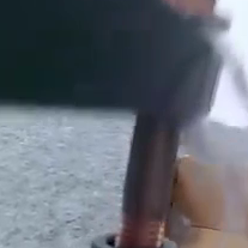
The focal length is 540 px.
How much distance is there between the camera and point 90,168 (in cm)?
36.8

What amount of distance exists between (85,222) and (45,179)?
2.40 inches

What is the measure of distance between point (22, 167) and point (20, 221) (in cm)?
7.1

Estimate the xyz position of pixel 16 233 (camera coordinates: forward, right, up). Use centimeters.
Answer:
(28.7, -5.7, -5.8)

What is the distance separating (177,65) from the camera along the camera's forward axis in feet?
0.30

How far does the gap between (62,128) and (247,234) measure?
19.9 cm

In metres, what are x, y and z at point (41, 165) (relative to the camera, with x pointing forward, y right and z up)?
(0.367, -0.056, -0.028)

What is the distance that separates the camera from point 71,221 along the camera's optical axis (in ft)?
0.98

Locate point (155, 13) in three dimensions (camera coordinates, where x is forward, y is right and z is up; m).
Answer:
(0.081, 0.005, 0.016)

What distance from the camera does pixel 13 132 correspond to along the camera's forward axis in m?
0.42

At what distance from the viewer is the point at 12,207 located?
0.31 m

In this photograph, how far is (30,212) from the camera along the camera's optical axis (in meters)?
0.31

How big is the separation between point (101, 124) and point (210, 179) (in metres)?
0.18

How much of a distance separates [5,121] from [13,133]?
29mm

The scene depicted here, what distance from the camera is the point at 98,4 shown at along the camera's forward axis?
6.8cm

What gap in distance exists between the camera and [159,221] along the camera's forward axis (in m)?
0.10

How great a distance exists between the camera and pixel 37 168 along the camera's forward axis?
365mm
